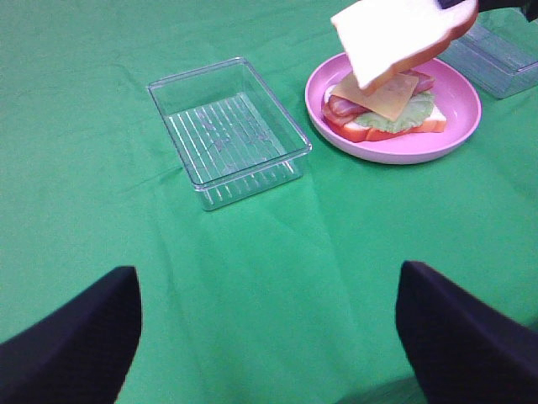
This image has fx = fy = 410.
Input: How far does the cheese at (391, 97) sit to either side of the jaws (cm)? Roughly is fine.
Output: 15 centimeters to the right.
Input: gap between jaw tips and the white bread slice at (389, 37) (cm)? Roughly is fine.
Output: Roughly 33 centimeters.
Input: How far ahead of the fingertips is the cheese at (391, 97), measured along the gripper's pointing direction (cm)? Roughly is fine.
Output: Roughly 40 centimeters.
